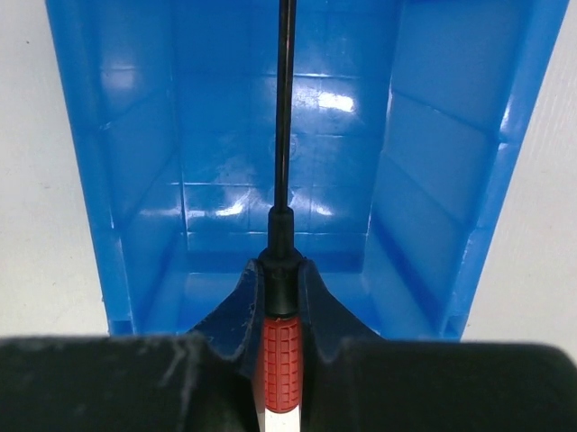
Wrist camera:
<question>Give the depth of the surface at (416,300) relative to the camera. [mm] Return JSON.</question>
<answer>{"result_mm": 194}</answer>
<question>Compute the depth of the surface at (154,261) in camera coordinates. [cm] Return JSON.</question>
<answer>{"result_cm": 18.4}</answer>
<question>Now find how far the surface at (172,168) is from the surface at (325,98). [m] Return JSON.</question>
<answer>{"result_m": 0.098}</answer>
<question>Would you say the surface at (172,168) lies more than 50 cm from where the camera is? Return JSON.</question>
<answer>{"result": false}</answer>
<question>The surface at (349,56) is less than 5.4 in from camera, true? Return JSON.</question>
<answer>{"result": false}</answer>
